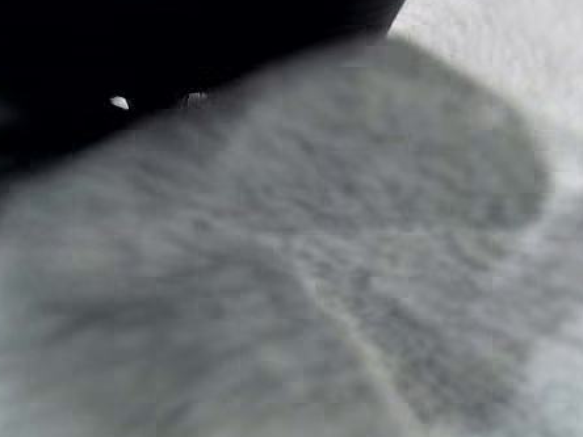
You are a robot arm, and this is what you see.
Q: Depth of the point at (561, 383) from the viewer in centimeters?
A: Maybe 5.6 cm.
Q: What distance separates the point at (217, 152) from the camera in centimeters?
A: I'd estimate 6.1 cm.
Q: Quick check: how far is the point at (324, 403) from the point at (561, 383) in centimeters?
A: They're about 3.0 cm apart.
Q: Guess how far the point at (491, 145) is from the lens. Use centimeters.
A: It's about 7.1 cm away.
